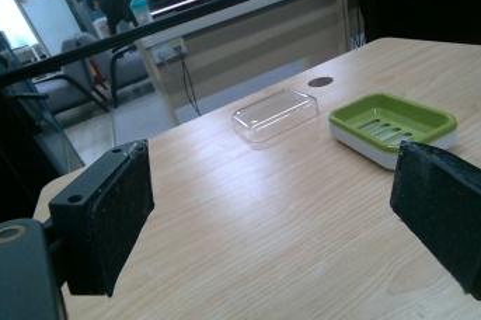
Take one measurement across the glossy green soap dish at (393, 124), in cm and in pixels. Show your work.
Real size ≈ 13.6 cm
Opposite edges: (331, 113), (443, 148)
Size in the image = √((443 − 331)² + (148 − 113)²) = 117 px
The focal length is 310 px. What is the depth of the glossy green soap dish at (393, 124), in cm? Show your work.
Depth = focal length × real size / size in the image = 310 × 13.6 / 117 = 36.0 cm
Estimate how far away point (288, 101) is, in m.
0.55
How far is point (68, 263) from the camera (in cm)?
6.8
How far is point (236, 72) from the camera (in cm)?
136.0
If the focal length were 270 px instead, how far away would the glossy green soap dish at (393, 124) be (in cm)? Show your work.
Depth = focal length × real size / size in the image = 270 × 13.6 / 117 = 31.4 cm
